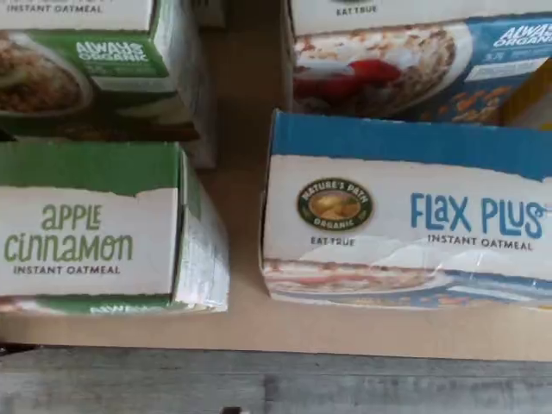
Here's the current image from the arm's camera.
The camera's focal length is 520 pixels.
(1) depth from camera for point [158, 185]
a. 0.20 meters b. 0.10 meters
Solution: a.
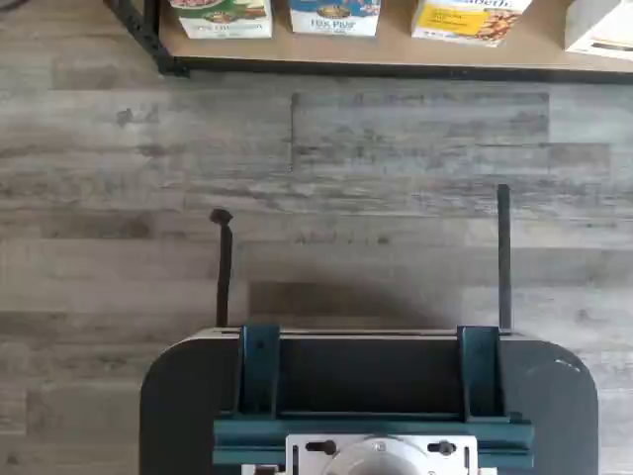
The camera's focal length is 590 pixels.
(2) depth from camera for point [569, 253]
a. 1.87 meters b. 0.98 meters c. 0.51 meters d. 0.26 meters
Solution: b.
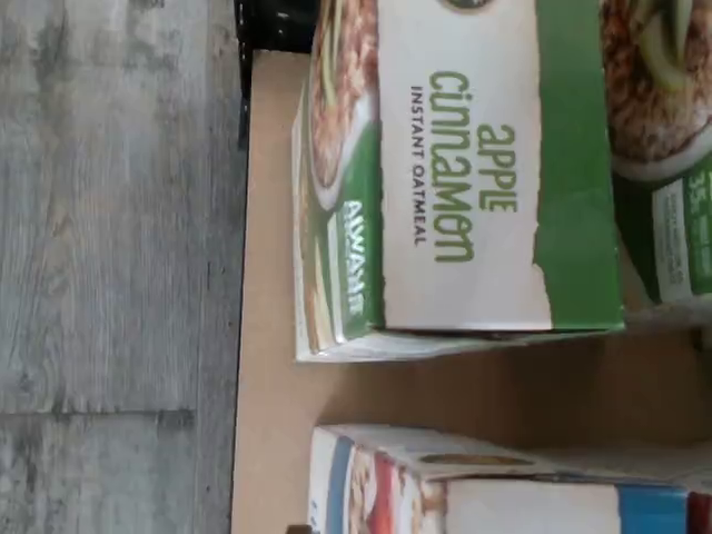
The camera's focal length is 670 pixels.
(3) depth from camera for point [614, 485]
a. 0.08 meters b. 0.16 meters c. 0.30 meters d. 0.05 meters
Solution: b.
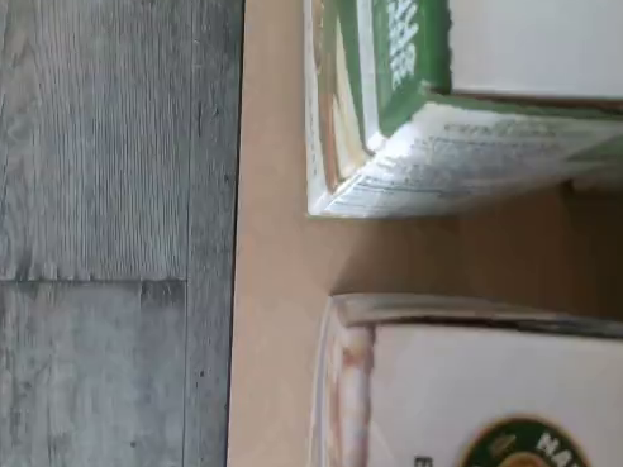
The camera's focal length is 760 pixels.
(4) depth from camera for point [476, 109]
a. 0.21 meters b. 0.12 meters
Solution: b.
